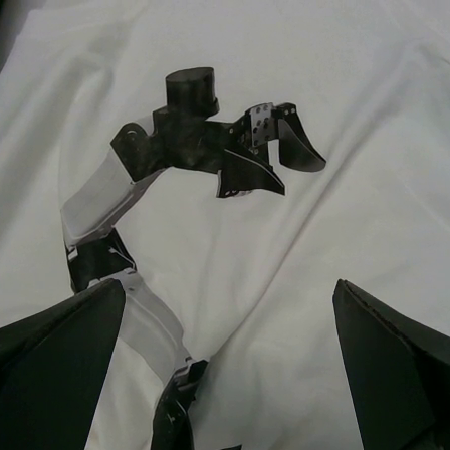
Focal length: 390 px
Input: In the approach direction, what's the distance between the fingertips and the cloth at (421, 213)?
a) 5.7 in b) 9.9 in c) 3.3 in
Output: c
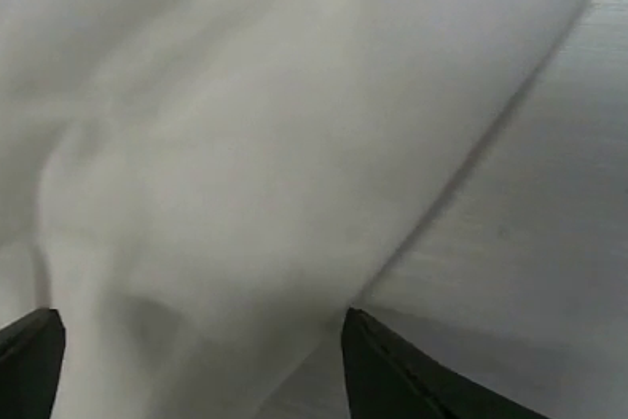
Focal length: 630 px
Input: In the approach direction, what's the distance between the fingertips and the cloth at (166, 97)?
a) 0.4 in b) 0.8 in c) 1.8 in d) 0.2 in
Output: c
